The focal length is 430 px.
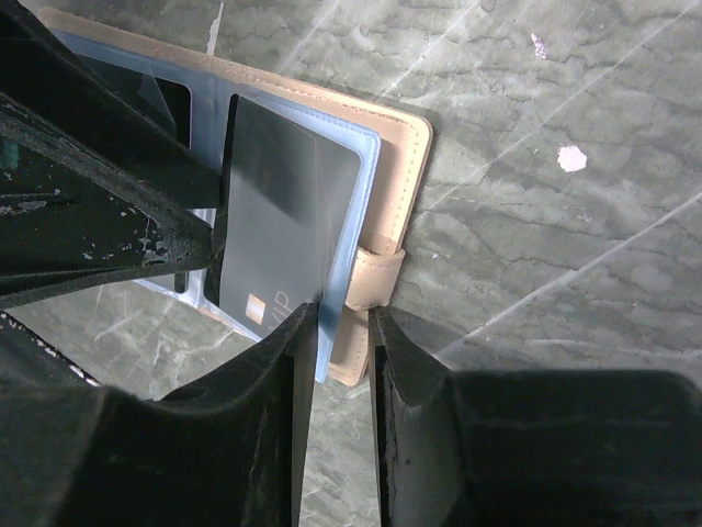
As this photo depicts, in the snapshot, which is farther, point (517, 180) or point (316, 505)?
point (316, 505)

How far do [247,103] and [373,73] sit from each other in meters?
0.042

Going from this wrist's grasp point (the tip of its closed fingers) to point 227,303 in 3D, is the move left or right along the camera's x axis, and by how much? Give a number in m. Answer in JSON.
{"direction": "left", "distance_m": 0.051}

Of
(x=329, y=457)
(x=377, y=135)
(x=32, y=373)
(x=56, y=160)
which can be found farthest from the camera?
(x=32, y=373)

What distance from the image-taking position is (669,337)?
0.122 m

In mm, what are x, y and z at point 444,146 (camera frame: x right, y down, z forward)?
(25, -33, 126)

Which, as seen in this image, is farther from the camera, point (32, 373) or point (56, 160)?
point (32, 373)

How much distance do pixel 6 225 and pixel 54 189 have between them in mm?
14

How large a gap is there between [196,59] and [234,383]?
117 mm

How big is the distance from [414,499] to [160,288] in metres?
0.158

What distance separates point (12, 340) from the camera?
10.74 inches

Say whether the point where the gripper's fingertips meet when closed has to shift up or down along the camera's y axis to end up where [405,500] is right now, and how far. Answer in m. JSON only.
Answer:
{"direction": "down", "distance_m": 0.022}

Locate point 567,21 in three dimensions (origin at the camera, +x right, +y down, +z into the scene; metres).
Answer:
(0.051, -0.058, 0.104)

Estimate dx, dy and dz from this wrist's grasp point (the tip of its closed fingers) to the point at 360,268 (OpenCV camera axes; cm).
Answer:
(0.3, -1.4, -0.7)

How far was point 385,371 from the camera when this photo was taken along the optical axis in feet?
0.295

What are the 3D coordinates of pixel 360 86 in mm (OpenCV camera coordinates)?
(0, -52, 129)

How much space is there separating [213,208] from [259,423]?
10.8cm

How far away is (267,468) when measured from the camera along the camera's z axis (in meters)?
0.076

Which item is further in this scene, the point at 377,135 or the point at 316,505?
the point at 316,505

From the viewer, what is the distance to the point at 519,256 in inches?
5.10

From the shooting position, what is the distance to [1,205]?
9.7 cm

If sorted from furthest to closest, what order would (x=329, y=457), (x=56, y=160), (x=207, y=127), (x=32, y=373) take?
(x=32, y=373)
(x=329, y=457)
(x=207, y=127)
(x=56, y=160)

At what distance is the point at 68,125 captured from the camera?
0.136 m

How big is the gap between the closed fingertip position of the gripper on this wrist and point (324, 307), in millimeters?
10

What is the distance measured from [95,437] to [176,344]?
19.1 cm

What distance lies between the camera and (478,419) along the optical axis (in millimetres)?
33

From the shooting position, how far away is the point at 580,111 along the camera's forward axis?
0.110 meters
